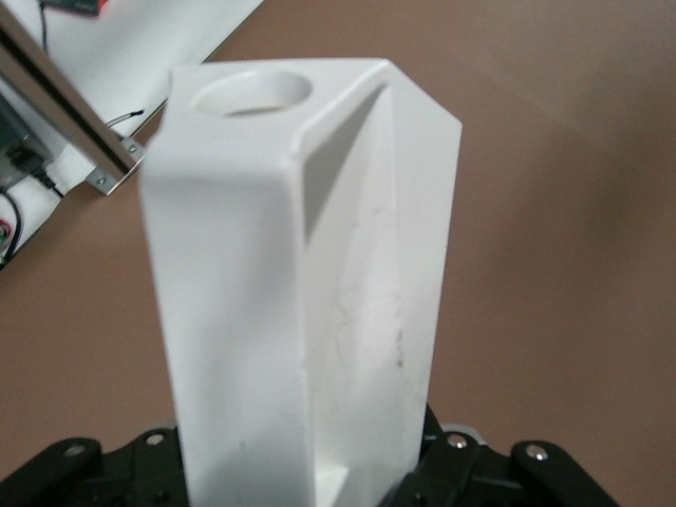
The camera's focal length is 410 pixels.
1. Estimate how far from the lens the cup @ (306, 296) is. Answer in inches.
Estimated at 2.4 in.
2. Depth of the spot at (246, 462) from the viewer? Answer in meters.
0.071 m or so.
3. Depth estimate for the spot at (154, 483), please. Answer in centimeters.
I'd estimate 8.7 cm.
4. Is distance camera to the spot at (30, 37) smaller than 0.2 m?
nope
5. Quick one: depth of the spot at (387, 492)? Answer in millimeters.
It's about 100 mm away.
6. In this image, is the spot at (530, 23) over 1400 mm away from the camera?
nope
